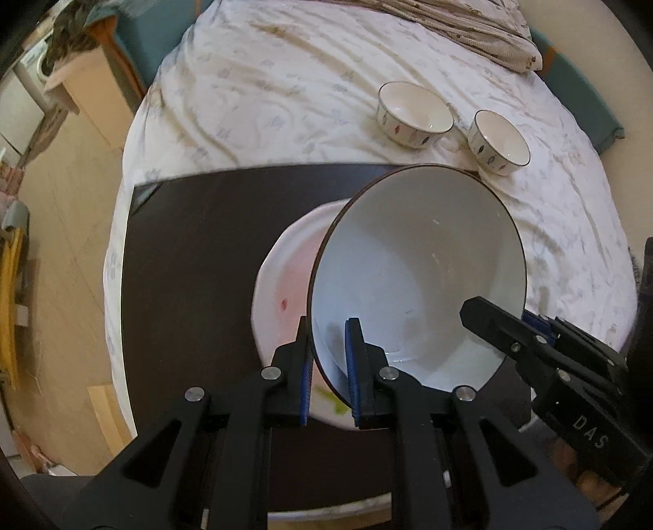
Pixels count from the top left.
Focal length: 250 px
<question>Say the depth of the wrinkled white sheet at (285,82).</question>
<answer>32.3 cm</answer>
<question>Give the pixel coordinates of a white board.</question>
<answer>I can't find the white board in this picture.</answer>
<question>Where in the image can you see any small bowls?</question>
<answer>(414,114)</answer>
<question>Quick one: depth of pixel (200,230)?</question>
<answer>24.2 cm</answer>
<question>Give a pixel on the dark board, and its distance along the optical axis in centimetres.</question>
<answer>(196,265), 23.2 cm</answer>
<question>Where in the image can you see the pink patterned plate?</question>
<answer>(282,285)</answer>
